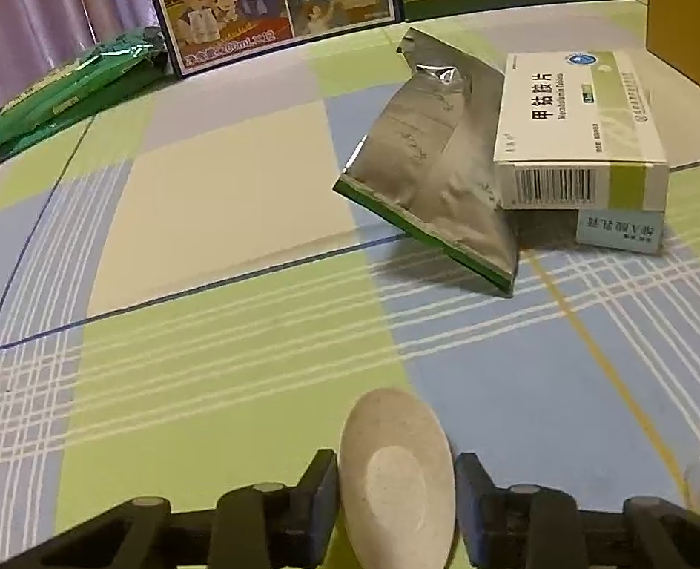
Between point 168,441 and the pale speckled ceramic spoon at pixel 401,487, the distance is 3.8 inches.
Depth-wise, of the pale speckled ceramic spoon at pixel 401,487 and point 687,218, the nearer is the pale speckled ceramic spoon at pixel 401,487.
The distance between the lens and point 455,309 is 8.7 inches.
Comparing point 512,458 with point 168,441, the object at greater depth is point 168,441.
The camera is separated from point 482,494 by 4.3 inches.
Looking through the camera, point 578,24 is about 17.7 inches away.
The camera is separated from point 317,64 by 17.7 inches.
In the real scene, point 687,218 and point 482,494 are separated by 8.0 inches, point to point.
